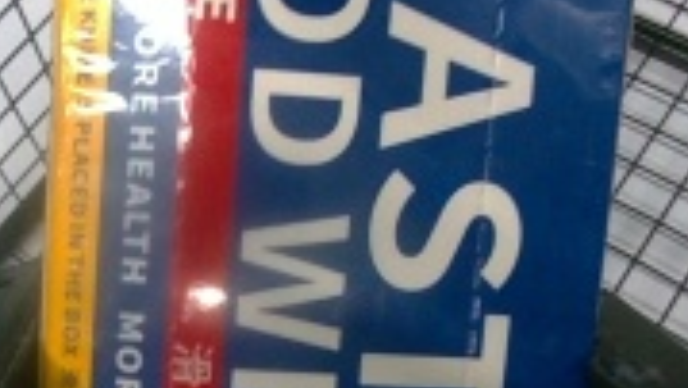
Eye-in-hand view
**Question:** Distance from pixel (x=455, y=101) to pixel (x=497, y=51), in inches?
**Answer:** 0.2 inches

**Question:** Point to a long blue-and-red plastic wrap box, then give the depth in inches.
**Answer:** (x=367, y=270), 2.8 inches

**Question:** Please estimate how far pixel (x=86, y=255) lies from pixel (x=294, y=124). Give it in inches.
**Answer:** 0.8 inches

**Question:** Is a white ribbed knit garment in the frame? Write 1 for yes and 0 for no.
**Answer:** 0

